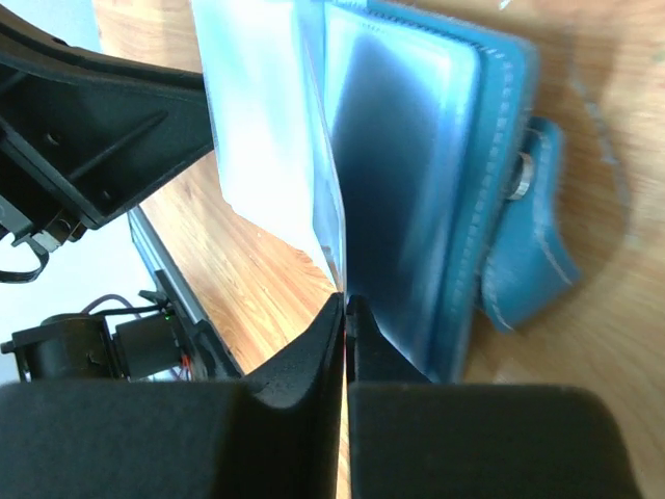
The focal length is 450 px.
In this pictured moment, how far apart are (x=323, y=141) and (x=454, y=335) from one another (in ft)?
0.23

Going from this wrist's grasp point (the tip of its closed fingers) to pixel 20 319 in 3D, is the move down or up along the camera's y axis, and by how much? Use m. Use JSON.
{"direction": "down", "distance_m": 0.087}

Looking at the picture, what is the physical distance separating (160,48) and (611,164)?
0.34 meters

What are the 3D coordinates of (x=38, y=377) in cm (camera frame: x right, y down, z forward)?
(-25.9, 11.4, 41.4)

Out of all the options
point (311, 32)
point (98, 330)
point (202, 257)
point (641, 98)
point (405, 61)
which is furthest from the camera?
point (98, 330)

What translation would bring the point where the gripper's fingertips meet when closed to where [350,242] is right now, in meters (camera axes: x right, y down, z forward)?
(0.000, -0.021, -0.005)

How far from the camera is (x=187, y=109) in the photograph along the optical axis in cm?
19.9

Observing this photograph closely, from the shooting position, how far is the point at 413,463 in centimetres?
3.0

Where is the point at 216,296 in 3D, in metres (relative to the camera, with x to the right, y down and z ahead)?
(-0.092, 0.038, 0.367)

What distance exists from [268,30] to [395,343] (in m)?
0.10

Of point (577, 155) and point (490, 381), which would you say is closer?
point (577, 155)

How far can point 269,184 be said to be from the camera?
0.17 metres

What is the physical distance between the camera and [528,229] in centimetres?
9.0

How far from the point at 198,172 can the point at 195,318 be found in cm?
18.3

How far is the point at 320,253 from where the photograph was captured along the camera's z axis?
156 millimetres

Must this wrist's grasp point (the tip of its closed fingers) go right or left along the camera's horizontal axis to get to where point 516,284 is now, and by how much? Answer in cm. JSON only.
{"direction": "right", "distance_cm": 3.5}

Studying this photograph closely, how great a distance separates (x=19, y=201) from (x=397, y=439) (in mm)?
203

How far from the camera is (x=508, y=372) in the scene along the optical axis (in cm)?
11.4

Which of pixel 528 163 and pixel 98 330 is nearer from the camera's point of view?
pixel 528 163

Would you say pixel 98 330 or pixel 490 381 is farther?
pixel 98 330

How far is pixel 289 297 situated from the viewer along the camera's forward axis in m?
0.23

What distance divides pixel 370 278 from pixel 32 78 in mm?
154

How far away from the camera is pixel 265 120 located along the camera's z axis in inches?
6.27

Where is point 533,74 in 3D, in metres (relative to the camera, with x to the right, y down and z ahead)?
(0.041, -0.036, 0.088)

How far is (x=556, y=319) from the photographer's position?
0.320 feet

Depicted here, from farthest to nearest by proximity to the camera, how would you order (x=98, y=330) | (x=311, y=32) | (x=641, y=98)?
1. (x=98, y=330)
2. (x=311, y=32)
3. (x=641, y=98)

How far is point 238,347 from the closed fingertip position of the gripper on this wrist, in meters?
0.22
